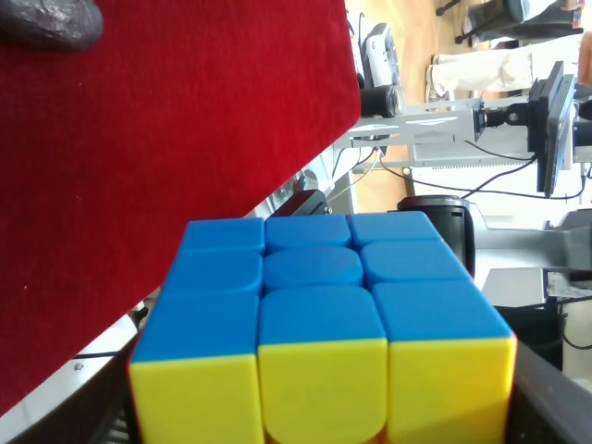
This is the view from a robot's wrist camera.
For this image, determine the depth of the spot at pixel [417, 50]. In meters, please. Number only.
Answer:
4.238
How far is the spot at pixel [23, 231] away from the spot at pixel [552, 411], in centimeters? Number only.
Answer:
36.3
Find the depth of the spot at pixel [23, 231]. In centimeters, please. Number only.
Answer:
36.7
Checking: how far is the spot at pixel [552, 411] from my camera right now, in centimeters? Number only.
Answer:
7.0
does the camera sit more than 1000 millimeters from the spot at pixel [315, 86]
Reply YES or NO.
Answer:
NO
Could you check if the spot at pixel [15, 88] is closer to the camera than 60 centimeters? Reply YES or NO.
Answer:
YES
